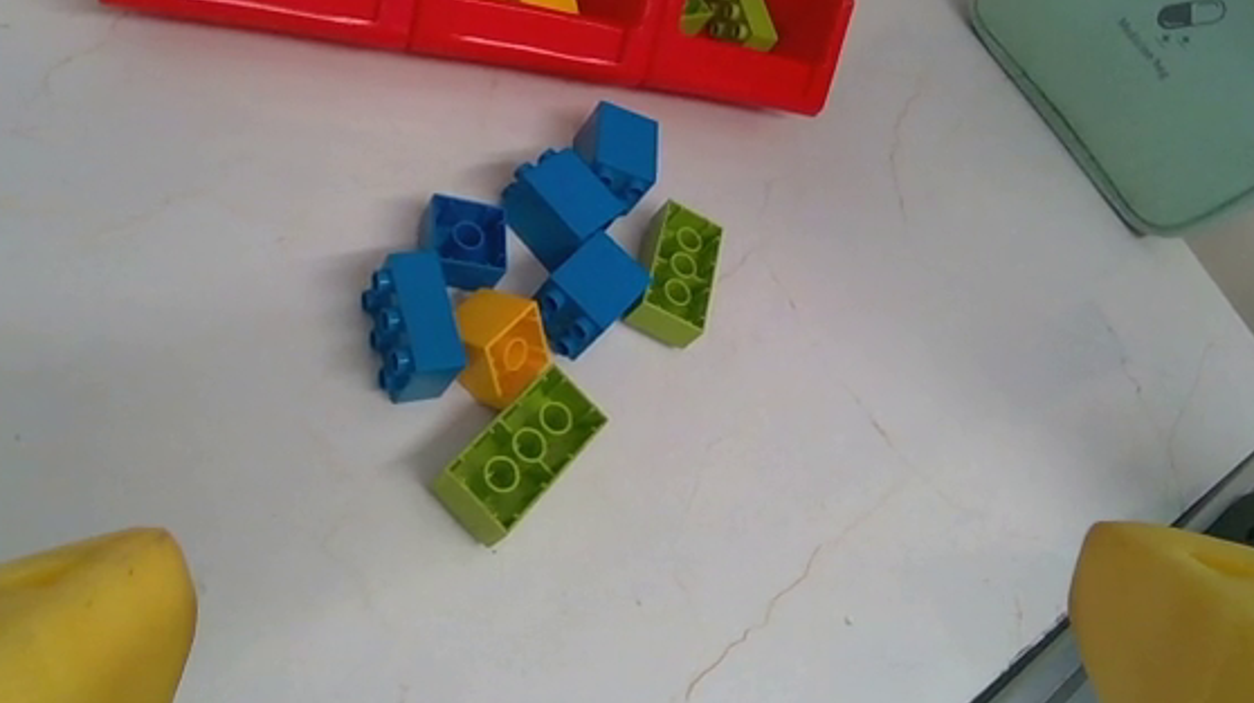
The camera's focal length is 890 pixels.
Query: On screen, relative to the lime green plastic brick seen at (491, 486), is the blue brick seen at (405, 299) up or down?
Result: up
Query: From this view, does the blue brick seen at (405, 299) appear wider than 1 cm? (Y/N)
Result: Y
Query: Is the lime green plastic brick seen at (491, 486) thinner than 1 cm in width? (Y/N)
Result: N
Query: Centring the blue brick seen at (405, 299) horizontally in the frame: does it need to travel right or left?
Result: right
